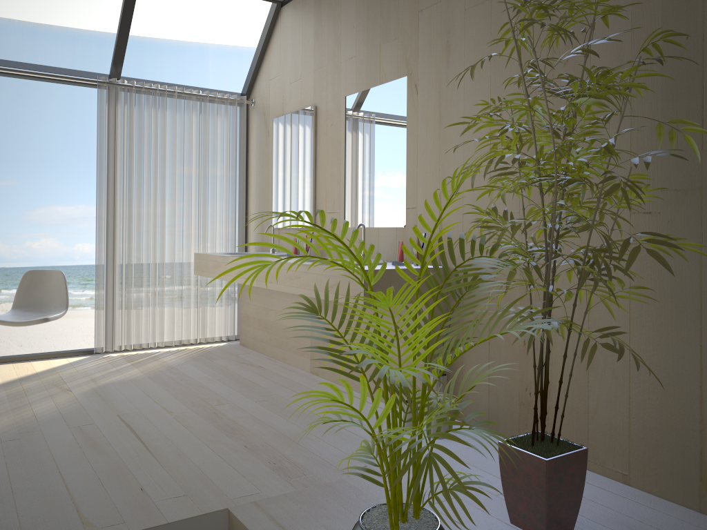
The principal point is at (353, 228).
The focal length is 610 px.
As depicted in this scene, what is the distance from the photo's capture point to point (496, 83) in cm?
291

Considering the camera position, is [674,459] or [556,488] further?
[674,459]

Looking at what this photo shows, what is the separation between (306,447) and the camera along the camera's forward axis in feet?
8.84

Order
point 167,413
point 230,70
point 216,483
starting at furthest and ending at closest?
1. point 230,70
2. point 167,413
3. point 216,483

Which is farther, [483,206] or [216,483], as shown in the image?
[483,206]

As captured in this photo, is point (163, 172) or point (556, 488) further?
point (163, 172)

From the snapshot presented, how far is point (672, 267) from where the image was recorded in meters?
2.19

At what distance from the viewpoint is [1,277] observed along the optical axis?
43.4ft

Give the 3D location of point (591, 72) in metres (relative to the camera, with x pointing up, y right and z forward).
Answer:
(0.42, 0.64, 1.64)

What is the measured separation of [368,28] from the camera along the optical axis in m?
3.81

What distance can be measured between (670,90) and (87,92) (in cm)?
1409

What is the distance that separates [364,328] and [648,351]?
66.0 inches

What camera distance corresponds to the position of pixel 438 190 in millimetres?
3242

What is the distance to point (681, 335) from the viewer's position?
216cm

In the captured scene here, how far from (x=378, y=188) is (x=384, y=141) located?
0.93ft

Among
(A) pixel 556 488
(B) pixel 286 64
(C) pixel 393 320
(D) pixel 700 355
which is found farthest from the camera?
(B) pixel 286 64

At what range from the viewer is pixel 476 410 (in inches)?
118

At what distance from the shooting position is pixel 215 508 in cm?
209

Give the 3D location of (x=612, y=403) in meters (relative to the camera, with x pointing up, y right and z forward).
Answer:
(-0.68, 1.01, 2.38)

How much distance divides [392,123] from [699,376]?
2.10 metres

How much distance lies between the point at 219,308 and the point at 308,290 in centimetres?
200

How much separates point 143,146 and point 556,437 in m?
3.78

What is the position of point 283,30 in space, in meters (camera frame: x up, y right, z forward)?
(1.55, -0.55, 4.79)
